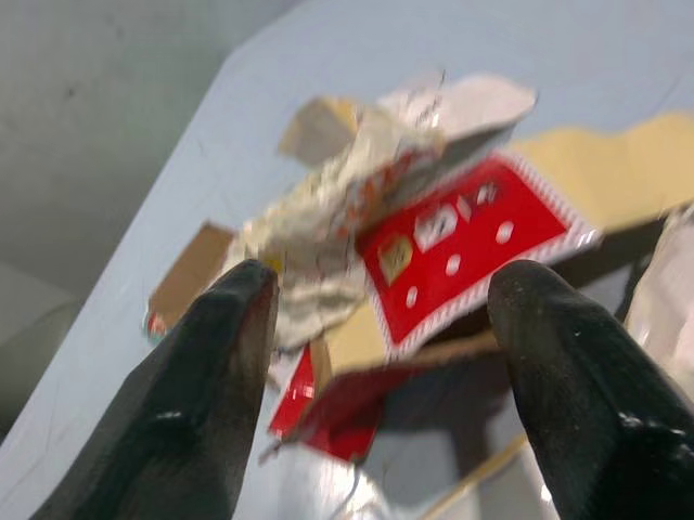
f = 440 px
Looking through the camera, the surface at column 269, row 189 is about 14 inches away.
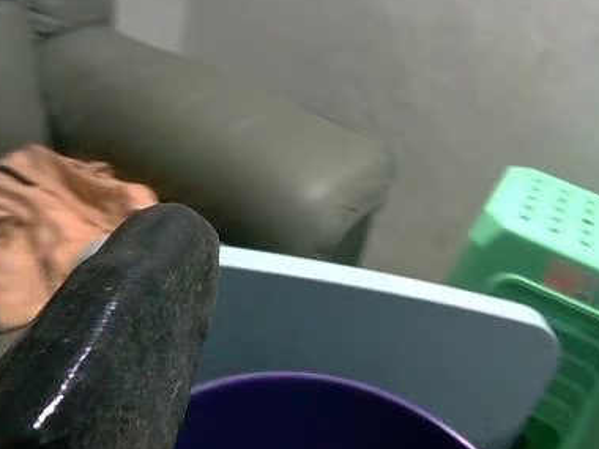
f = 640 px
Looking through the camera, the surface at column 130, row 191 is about 33 inches away.
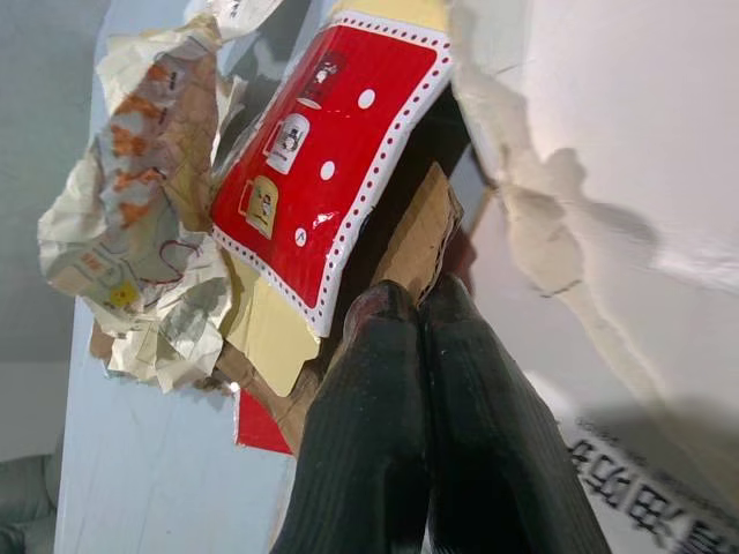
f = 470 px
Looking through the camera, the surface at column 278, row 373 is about 6 inches away.
